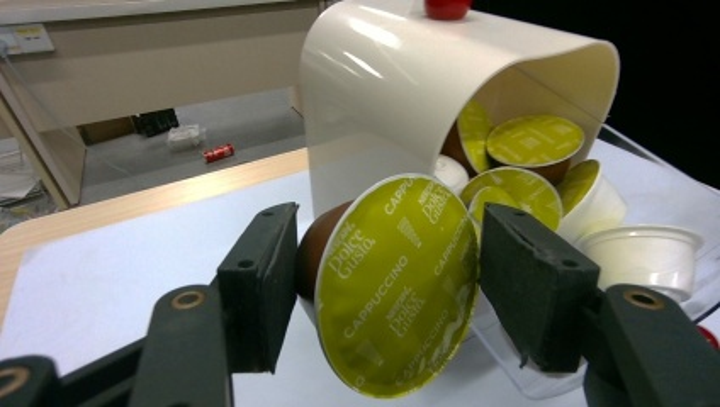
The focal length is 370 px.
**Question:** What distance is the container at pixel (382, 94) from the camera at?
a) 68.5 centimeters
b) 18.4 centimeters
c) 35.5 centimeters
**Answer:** b)

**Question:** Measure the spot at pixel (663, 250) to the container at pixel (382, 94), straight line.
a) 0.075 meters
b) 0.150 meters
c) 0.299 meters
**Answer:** b)

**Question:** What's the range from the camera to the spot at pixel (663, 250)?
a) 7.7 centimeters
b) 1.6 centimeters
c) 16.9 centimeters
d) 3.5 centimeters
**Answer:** c)

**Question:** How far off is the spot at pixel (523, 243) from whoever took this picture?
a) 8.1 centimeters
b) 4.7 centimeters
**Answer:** a)

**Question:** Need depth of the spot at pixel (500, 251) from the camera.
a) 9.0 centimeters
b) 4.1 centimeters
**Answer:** a)

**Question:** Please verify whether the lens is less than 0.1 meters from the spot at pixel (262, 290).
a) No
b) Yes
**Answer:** b)

